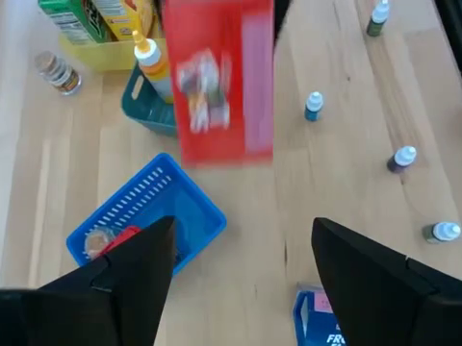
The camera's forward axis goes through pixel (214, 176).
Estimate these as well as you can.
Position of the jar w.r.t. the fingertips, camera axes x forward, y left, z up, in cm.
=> [33.3, 23.4, 16.9]
